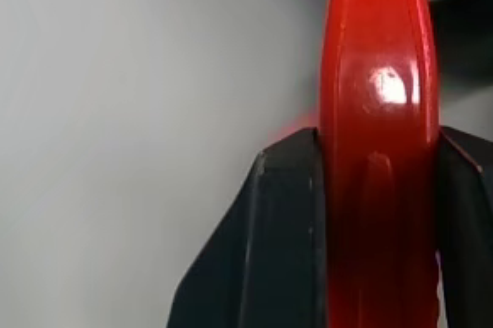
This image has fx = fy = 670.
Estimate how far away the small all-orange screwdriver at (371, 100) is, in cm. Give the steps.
True size ≈ 1.6 cm
Opposite edges: (319, 100), (437, 100)
Apparent size = 437 - 319 = 118 px
Distance from the camera = focal length × true size / apparent size = 670 × 1.6 / 118 = 9.1 cm
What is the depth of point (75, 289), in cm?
15.3
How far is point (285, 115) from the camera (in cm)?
17.1
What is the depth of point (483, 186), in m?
0.08
